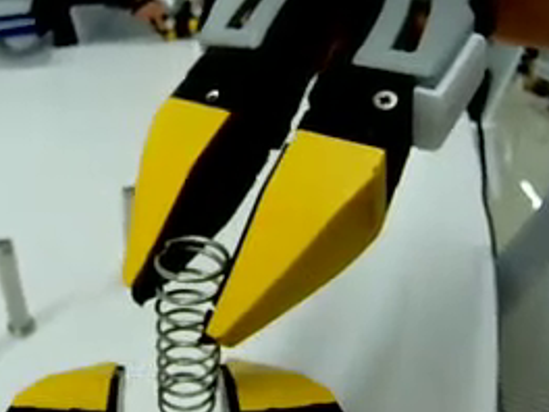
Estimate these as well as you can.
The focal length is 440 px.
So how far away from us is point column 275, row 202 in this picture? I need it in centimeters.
Approximately 8.7 cm
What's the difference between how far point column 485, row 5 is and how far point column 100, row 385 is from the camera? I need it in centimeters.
Approximately 2.4 cm
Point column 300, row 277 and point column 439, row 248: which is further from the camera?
Point column 439, row 248
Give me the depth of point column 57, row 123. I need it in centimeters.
Approximately 53.2 cm
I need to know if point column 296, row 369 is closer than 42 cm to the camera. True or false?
True
